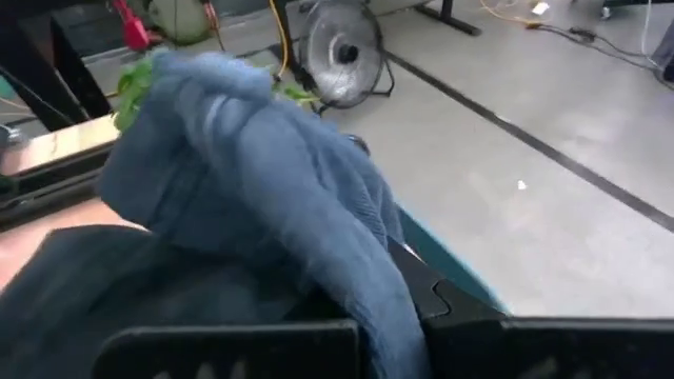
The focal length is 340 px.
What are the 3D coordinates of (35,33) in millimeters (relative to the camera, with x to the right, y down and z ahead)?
(-585, -297, 639)

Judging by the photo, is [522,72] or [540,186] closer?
[540,186]

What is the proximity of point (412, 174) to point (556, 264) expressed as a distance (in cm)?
69.1

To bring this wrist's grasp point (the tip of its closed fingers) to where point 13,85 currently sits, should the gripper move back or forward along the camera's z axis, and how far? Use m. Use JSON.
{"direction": "forward", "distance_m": 0.527}

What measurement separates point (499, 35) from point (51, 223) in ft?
9.719

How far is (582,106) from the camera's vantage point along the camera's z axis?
1.892 metres

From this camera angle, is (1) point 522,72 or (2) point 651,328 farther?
(1) point 522,72

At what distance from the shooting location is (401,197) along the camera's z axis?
1.524m

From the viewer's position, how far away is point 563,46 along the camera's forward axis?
7.852 ft

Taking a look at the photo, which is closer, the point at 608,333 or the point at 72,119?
the point at 608,333

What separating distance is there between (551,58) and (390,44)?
1134 millimetres

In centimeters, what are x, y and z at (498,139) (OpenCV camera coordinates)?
(80.0, -26.4, 176.1)

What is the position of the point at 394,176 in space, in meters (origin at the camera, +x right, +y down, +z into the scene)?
(0.238, -0.067, 1.621)

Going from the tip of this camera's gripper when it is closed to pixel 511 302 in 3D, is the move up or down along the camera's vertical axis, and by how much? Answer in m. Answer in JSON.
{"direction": "down", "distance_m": 0.361}

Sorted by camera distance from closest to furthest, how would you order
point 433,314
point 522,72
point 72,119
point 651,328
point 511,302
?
point 651,328
point 433,314
point 72,119
point 511,302
point 522,72

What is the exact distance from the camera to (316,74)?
170.6 centimetres

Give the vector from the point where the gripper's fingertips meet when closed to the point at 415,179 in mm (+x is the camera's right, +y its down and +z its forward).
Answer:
(322, -69, 1486)

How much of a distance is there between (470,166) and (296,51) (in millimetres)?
1571

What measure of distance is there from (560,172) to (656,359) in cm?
180.8

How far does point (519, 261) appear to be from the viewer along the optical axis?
1252 millimetres

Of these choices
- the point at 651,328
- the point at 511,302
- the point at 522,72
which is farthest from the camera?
the point at 522,72

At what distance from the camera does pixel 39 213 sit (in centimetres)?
36.6

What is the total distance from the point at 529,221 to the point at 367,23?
4.086 feet

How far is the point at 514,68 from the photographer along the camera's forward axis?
223.8 centimetres

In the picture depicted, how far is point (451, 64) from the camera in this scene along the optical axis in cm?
234.6

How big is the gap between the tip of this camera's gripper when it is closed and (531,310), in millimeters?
1240

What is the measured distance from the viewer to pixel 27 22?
0.618 meters
